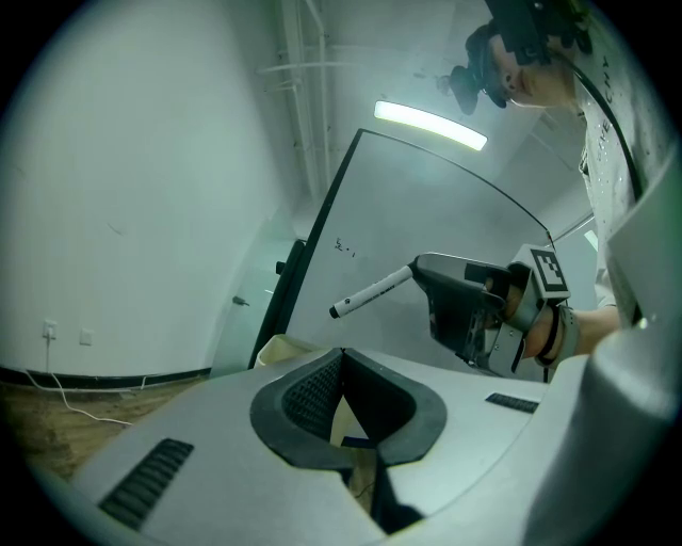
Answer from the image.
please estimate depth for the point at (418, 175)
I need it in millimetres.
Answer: It's 445 mm away.
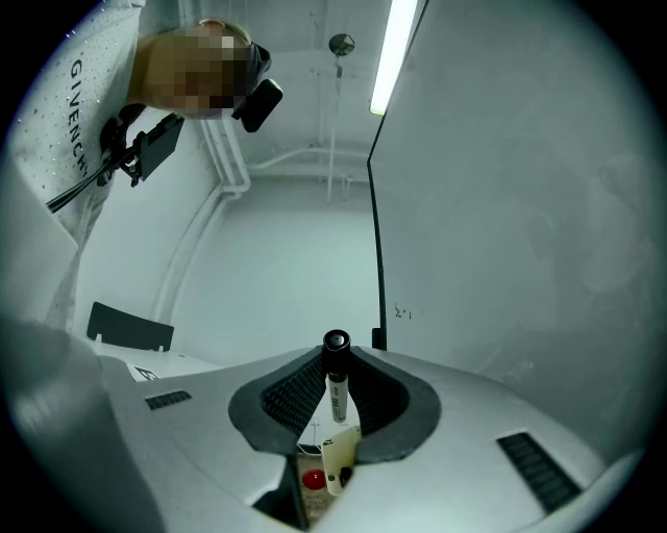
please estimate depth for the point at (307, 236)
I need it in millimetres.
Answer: It's 1865 mm away.
